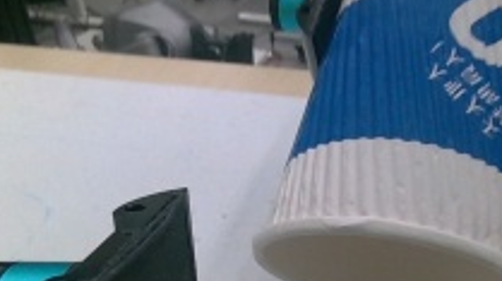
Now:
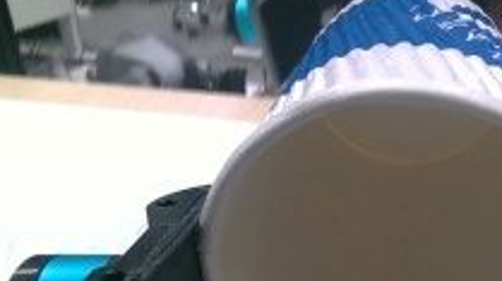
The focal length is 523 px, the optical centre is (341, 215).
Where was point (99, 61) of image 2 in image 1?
[105, 26]
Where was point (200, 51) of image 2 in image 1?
[206, 16]
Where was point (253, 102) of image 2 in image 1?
[263, 70]
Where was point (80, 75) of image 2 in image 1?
[87, 41]
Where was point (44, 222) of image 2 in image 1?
[76, 190]
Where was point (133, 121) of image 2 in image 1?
[152, 92]
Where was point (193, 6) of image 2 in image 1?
out of view
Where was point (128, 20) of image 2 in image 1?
out of view
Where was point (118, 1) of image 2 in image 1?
out of view
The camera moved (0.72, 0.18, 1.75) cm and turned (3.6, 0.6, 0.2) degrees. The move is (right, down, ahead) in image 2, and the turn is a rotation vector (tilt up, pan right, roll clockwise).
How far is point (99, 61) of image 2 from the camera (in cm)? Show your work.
Match in image 1: (105, 26)
Lens distortion: small
Corrected for the turn = (105, 26) rotated by (-3.6, -0.6, -0.2) degrees = (103, 62)
Parallax in x = 103 - 99 = 4 px, too small to triangulate
Depth ~ 186.6 cm
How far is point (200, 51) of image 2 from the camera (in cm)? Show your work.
Match in image 1: (206, 16)
Lens distortion: small
Corrected for the turn = (206, 16) rotated by (-3.6, -0.6, -0.2) degrees = (202, 53)
Parallax in x = 202 - 200 = 2 px, too small to triangulate
Depth ~ 271.0 cm
